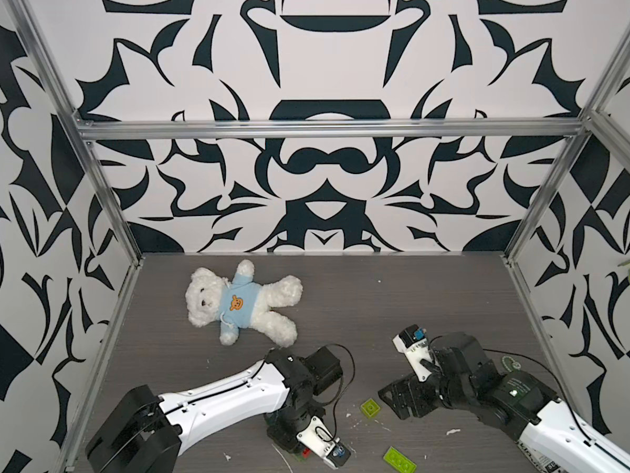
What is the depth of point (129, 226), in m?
1.183
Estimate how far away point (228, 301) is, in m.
1.002
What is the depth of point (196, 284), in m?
1.031
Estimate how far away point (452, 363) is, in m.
0.593
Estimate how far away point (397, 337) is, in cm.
71.2
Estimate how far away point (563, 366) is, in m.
1.052
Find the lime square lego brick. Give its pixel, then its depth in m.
(370, 408), 0.902 m
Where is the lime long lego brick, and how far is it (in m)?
(397, 460), 0.842 m
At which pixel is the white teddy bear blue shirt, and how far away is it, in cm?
(234, 304), 101.0 cm
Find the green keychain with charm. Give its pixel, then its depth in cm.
(509, 364), 99.8 cm
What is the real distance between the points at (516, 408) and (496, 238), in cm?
84.9
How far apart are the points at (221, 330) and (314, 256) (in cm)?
39.3
